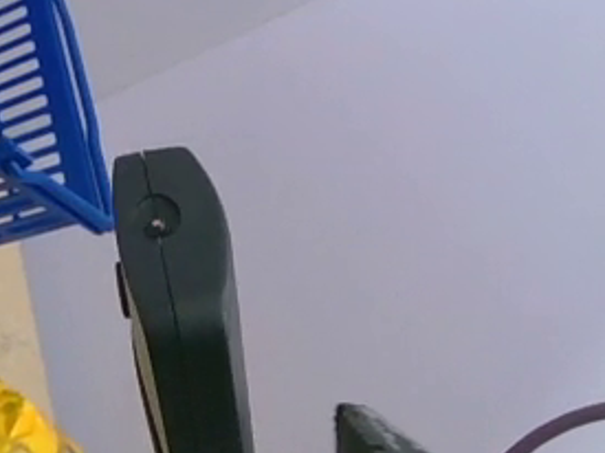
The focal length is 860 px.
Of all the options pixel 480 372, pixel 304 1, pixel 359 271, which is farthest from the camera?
pixel 304 1

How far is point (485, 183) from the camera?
2.803 ft

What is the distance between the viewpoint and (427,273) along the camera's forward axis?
83.7 cm

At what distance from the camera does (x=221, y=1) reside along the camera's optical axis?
2.987 feet

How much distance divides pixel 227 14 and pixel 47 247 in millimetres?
322

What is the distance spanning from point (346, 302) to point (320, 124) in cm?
19.5

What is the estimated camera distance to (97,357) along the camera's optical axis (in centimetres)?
87.7

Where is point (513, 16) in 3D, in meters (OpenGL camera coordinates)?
(0.206, 0.207, -0.904)

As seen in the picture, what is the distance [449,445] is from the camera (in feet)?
2.56

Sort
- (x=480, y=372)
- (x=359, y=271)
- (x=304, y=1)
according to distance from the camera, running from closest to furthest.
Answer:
(x=480, y=372) < (x=359, y=271) < (x=304, y=1)

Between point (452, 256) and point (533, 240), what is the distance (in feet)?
0.24

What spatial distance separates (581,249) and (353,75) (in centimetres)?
29.0

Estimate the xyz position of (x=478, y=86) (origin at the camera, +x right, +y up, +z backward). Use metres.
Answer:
(0.170, 0.136, -0.888)

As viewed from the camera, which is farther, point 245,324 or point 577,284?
point 245,324

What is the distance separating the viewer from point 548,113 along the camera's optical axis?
2.833 ft

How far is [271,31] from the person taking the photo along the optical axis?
0.96 metres

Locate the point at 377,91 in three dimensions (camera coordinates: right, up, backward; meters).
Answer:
(0.074, 0.138, -0.913)

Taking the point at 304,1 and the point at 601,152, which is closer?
the point at 601,152

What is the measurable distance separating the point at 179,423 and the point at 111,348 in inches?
31.72

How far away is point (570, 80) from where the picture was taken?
0.87 m

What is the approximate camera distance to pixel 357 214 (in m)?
0.87

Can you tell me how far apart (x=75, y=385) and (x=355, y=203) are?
1.130 ft
